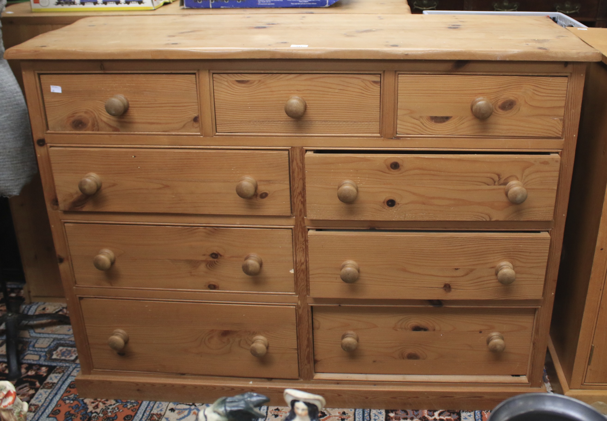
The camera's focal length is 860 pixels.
> What depth does the camera see the pine drawer front located at <431, 186> at?
2.03 m.
> Determine whether the spot at <458, 140> is located at a distance greater than 4 m from the camera.
No.
> Can you tell how far the pine chest of drawers located at <308, 201> is from the camera?
2.06 m.
